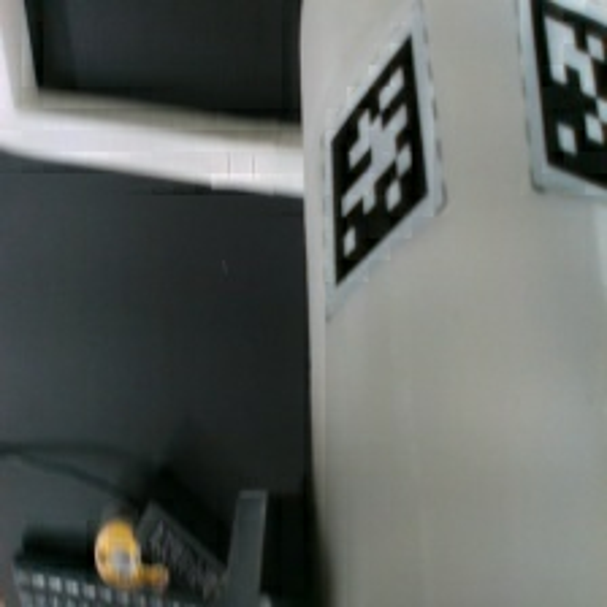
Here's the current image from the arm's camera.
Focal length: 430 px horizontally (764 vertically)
1. Estimate the real-world distance between the spot at pixel (299,193) and the spot at pixel (161,210).
about 12.6 cm
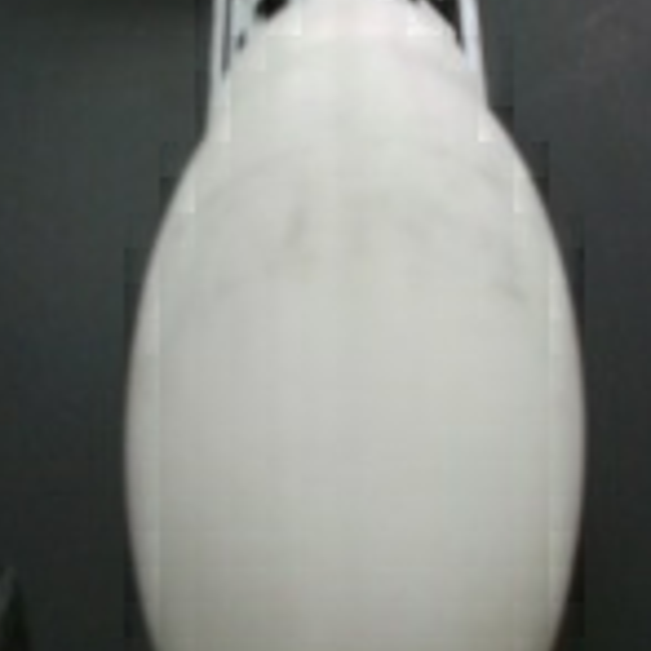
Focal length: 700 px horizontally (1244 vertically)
2. Estimate the real-world distance between the spot at pixel (334,281) and the spot at pixel (414,135).
about 1.4 cm
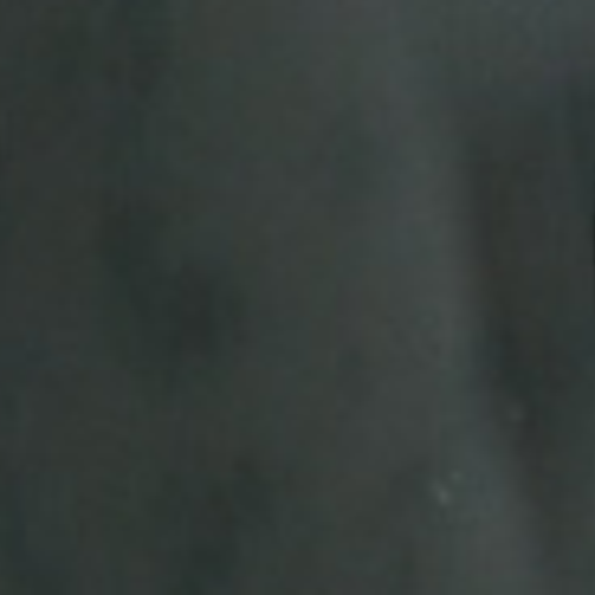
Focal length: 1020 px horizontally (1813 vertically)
3. Estimate the real-world distance between the spot at pixel (313,494) and the spot at pixel (93,139).
about 5.7 cm
